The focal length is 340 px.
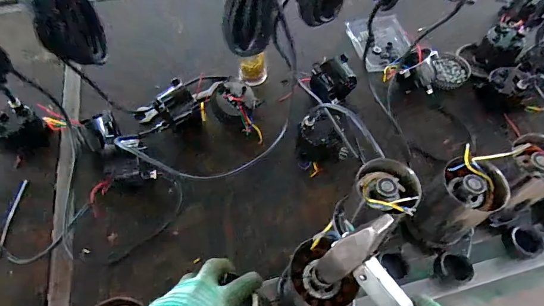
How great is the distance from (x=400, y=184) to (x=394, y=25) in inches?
21.13

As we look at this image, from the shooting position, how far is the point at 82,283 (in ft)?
1.91

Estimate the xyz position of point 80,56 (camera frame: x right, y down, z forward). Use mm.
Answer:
(-247, -123, 437)

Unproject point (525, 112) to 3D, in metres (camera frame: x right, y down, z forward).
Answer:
(0.567, -0.091, 0.762)

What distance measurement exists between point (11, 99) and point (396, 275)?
81.4cm

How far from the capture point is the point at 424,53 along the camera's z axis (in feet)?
2.46

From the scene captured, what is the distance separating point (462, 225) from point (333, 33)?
538mm

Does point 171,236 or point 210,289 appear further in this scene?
point 171,236

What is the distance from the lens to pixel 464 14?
976mm

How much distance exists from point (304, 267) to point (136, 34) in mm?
621

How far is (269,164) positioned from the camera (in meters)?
0.68

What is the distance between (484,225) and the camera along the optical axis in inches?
24.00

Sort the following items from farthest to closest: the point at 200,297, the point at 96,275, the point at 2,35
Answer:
the point at 2,35 > the point at 96,275 > the point at 200,297

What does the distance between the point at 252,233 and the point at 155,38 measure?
0.49m

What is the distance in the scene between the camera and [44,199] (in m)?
0.68

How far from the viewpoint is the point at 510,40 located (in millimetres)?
790

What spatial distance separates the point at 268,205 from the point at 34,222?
1.514ft

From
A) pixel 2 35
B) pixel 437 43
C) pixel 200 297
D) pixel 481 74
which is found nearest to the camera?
pixel 200 297

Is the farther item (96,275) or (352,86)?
(352,86)

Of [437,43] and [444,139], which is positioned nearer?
[444,139]

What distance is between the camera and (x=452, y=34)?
3.271 feet

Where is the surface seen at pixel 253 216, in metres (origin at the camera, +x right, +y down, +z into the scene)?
(-0.036, 0.121, 0.648)

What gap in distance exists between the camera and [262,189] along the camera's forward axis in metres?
0.66
